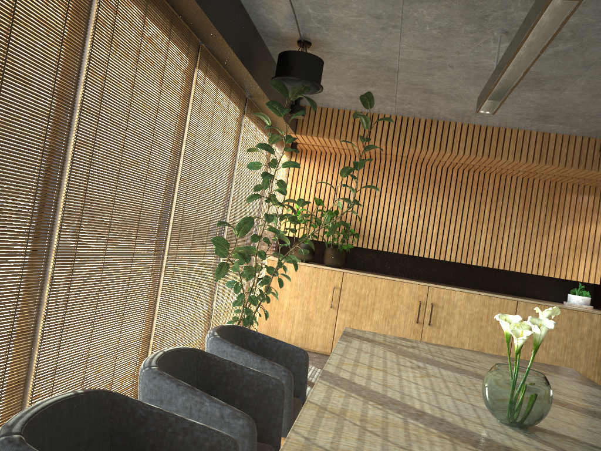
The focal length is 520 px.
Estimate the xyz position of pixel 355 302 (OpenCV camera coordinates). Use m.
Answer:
(0.81, 1.13, 7.61)

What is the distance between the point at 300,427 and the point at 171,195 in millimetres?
2764

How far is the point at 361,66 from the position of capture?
215 inches

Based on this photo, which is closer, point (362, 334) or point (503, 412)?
point (503, 412)

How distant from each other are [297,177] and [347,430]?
6942 millimetres

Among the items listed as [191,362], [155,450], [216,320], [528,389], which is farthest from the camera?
[216,320]

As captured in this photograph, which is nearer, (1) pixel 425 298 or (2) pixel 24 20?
(2) pixel 24 20

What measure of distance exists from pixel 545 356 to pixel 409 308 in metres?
1.93

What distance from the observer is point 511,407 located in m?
2.22

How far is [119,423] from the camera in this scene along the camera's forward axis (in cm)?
194

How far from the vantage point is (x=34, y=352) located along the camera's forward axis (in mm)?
2789

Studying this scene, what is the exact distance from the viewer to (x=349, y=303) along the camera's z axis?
300 inches

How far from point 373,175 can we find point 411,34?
4074 mm

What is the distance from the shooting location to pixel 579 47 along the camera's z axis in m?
4.24

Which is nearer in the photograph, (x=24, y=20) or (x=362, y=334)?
(x=24, y=20)

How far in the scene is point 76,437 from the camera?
1.79m

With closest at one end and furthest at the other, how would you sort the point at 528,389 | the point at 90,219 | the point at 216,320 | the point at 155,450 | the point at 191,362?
the point at 155,450 < the point at 528,389 < the point at 191,362 < the point at 90,219 < the point at 216,320

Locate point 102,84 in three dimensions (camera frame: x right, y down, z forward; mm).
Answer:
(-1148, -815, 3018)

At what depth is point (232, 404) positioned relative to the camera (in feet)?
9.18

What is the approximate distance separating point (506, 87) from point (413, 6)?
968 mm

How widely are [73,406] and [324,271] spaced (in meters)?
6.03

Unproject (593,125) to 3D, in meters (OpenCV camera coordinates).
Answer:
(3.51, -1.19, 6.23)

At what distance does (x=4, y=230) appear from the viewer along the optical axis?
2407mm
